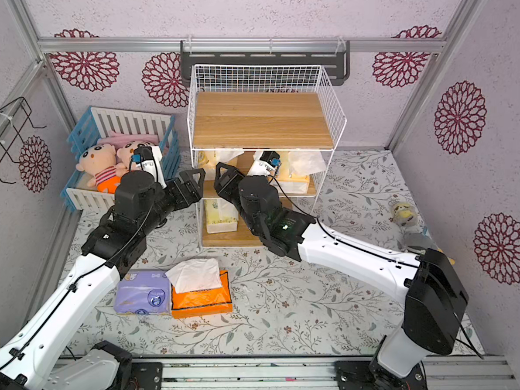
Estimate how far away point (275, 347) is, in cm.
80.6
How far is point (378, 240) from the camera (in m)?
1.000
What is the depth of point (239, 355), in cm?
79.2
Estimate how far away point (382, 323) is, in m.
0.843
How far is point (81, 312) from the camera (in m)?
0.466
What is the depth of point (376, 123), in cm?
120.2
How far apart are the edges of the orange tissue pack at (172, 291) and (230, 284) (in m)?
0.147
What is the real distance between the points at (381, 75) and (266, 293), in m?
0.787
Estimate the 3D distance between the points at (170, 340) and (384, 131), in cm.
105.1
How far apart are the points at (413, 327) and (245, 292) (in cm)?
47.8
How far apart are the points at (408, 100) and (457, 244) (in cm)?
50.2
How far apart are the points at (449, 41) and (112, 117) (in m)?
1.043
